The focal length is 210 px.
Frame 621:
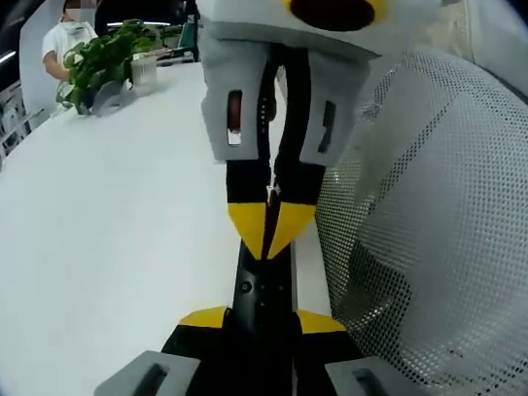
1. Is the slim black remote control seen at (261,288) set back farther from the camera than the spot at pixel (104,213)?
No
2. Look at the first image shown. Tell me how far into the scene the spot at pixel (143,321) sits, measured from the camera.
Approximately 10.3cm
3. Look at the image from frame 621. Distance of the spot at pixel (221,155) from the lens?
Approximately 9.8cm
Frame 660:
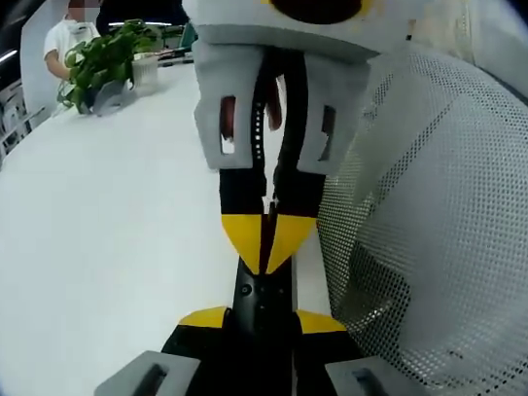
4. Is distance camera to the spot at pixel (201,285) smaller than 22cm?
Yes
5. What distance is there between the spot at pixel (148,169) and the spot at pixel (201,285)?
Approximately 17.0cm
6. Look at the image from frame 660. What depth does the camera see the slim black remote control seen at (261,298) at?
Approximately 11.7cm
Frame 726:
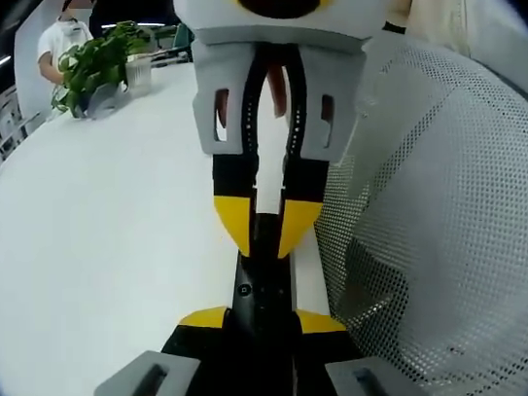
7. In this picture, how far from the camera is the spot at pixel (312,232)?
Approximately 17.2cm
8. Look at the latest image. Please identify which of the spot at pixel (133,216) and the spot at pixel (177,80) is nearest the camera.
The spot at pixel (133,216)
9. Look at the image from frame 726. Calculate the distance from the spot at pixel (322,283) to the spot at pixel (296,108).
Approximately 11.9cm
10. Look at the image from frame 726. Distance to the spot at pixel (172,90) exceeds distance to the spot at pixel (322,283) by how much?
Approximately 38.3cm
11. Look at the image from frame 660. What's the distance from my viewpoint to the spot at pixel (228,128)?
Approximately 9.0cm
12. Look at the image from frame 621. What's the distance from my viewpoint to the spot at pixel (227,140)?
Approximately 9.5cm
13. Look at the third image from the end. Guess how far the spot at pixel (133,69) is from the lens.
Approximately 43.3cm
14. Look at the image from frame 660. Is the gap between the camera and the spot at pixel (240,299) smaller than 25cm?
Yes
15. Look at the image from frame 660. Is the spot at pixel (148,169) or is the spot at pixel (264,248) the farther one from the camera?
The spot at pixel (148,169)
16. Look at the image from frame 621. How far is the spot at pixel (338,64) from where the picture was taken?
Approximately 8.0cm
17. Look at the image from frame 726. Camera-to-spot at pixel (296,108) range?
Approximately 9.6cm
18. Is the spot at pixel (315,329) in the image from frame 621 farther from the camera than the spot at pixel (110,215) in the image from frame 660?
No
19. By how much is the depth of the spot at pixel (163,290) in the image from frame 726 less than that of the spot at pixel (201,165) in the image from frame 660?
11.3cm
